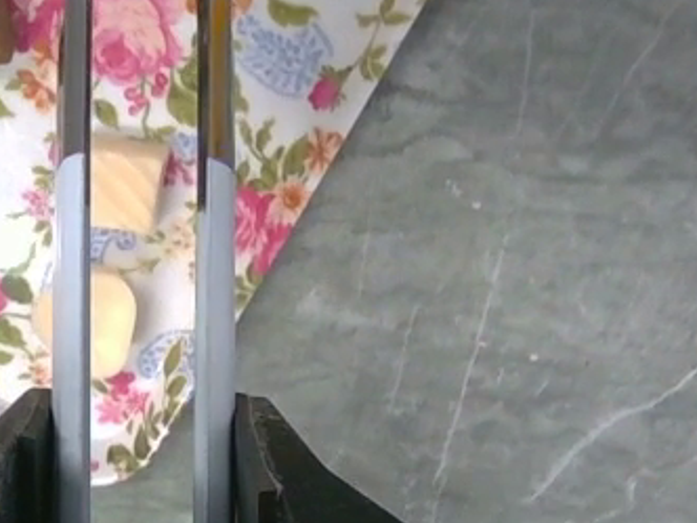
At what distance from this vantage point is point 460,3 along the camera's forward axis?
0.275 meters

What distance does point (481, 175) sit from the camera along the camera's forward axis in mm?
292

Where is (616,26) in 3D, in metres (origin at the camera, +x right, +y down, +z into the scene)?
(0.076, -0.068, 0.285)

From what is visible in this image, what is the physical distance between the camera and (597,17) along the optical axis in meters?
0.283

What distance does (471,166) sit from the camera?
290 millimetres

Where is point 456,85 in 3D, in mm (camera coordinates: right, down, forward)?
(30, -52, 282)

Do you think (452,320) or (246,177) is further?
(452,320)

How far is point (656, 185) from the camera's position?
0.302 metres

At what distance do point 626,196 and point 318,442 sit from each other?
12.5 centimetres

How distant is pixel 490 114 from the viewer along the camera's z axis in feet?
0.940

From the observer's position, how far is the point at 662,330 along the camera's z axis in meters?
0.317

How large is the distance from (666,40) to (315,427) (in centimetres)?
15.9

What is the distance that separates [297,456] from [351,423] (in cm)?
20.1

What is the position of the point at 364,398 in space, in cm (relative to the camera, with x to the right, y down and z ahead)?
(0.4, 4.6, 30.8)

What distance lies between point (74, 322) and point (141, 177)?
5.29 inches

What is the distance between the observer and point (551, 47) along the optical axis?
283mm

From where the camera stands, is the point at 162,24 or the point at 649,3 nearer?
the point at 162,24

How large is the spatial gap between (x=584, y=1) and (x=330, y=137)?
0.084 meters

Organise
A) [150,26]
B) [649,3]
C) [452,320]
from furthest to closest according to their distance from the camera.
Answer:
[452,320] → [649,3] → [150,26]

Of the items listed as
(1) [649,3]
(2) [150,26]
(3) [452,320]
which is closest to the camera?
(2) [150,26]

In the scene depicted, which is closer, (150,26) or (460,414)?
(150,26)

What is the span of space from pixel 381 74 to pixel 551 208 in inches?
2.94

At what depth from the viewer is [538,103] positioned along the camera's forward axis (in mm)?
288
